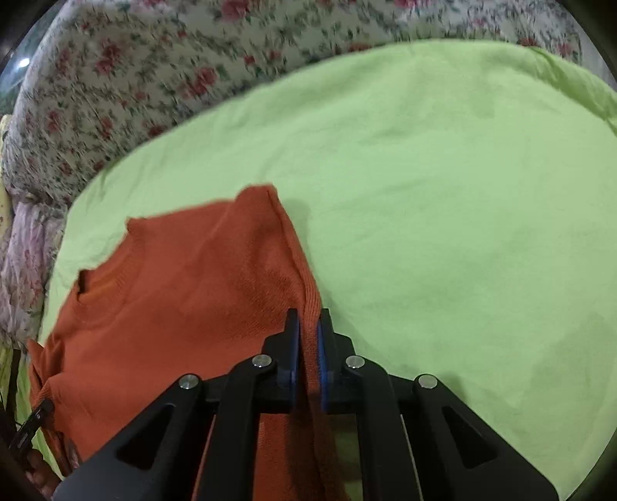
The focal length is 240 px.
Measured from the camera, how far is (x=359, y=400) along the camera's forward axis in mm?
64

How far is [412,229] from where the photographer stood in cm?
11.6

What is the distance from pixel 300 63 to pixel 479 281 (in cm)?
24.6

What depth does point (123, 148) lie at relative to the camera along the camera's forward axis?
250 millimetres

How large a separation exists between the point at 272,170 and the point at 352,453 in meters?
0.19

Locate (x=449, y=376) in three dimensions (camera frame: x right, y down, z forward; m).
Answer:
(0.062, 0.051, 0.081)

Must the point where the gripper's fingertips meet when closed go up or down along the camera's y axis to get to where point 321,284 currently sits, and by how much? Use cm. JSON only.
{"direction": "up", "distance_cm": 2.3}

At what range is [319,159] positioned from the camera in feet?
0.52

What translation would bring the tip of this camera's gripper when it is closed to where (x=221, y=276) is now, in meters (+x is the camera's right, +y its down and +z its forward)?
(-0.052, -0.026, 0.008)

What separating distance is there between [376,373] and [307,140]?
16.5 cm

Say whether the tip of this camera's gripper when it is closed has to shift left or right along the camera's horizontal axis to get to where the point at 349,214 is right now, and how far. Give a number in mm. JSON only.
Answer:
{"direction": "right", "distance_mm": 24}

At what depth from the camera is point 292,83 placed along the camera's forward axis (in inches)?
7.27

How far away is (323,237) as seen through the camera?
0.444 feet

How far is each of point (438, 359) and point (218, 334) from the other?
0.378 ft

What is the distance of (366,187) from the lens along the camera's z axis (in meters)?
0.14

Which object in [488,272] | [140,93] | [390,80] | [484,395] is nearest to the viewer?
[484,395]

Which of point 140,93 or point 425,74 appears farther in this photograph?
point 140,93

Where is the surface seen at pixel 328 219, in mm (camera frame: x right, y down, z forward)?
(14, -23, 138)

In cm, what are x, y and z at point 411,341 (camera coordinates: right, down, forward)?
(4.7, 3.7, 9.5)

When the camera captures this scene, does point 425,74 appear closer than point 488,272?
No

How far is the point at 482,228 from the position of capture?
100mm

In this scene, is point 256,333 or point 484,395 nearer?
point 484,395

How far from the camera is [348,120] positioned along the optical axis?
161 millimetres

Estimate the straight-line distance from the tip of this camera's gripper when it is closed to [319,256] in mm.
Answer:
39

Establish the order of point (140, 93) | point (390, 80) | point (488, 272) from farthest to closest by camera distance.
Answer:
1. point (140, 93)
2. point (390, 80)
3. point (488, 272)

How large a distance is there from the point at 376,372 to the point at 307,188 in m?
0.12

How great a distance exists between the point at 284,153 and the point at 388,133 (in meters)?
0.08
